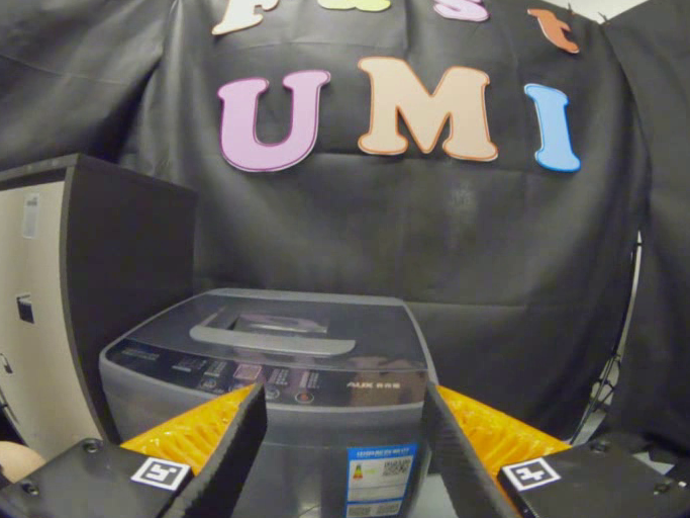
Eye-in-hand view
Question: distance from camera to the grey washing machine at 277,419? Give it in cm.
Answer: 23.8 cm

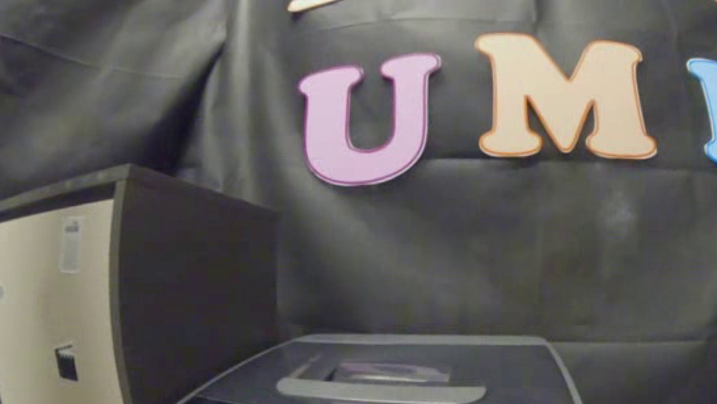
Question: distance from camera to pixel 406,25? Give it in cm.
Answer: 86.3 cm

